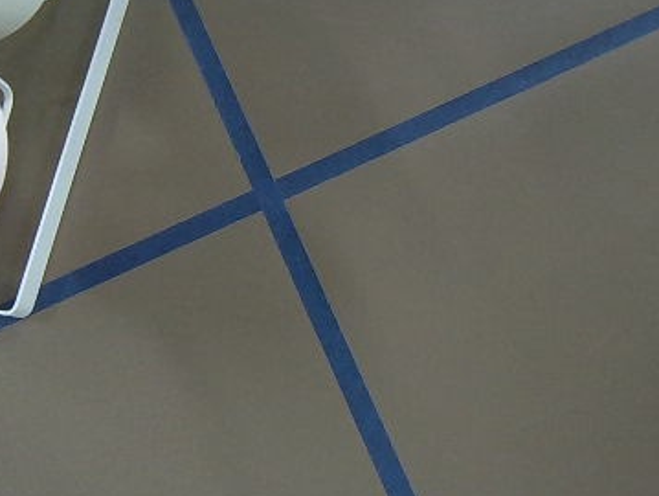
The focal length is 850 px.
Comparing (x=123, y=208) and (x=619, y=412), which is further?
(x=123, y=208)

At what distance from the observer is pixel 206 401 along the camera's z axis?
1.183 feet

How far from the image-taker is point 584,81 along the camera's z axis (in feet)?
1.195

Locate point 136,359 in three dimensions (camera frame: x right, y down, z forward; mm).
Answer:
(-79, 46, 367)

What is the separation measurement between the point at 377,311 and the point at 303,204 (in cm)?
5.6

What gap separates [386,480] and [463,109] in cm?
16.0

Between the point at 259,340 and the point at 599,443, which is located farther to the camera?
the point at 259,340

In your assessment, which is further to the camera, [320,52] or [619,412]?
[320,52]

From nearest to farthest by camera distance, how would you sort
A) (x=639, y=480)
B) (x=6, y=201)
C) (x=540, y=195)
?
(x=639, y=480) → (x=540, y=195) → (x=6, y=201)

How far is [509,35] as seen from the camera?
372 mm

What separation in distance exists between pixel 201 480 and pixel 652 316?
19.6 centimetres

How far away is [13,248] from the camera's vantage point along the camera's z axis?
0.380 metres

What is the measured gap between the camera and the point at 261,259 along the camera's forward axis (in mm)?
368

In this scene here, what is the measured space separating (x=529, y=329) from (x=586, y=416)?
4.1 centimetres

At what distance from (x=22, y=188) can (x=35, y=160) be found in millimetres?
13

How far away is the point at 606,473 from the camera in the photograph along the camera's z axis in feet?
1.104

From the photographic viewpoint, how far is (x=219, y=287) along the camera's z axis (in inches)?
14.49

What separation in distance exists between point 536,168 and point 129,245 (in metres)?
0.177

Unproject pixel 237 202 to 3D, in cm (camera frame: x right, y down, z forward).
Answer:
(-3.9, -1.9, 37.3)

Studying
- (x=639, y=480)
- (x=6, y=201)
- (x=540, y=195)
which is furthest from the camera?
(x=6, y=201)

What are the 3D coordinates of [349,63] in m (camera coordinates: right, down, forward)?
(0.009, -0.082, 0.378)

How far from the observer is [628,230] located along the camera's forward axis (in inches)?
13.83

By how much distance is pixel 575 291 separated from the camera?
0.350m
